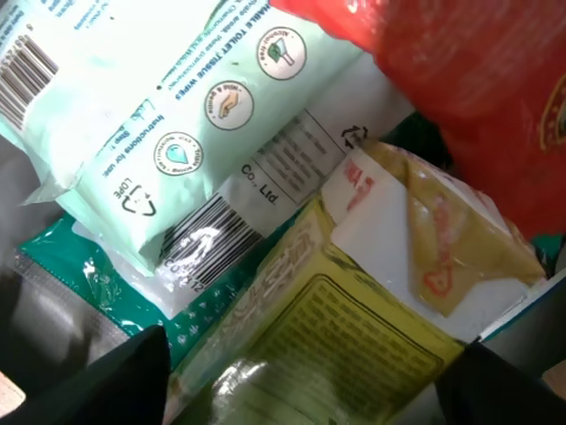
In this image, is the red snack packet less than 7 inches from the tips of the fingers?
yes

